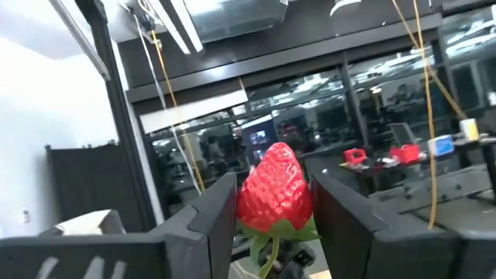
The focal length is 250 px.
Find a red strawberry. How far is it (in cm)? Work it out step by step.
Pixel: (275, 190)
Endpoints: (239, 221), (311, 193)
Size in the image = √((311 - 239)² + (221 - 193)²) = 77 px
Real size ≈ 3.0 cm
Distance from the camera = focal length · real size / size in the image = 250 · 3.0 / 77 = 9.7 cm
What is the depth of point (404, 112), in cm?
377.6
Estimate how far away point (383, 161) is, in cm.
267.8
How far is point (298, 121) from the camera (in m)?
3.92
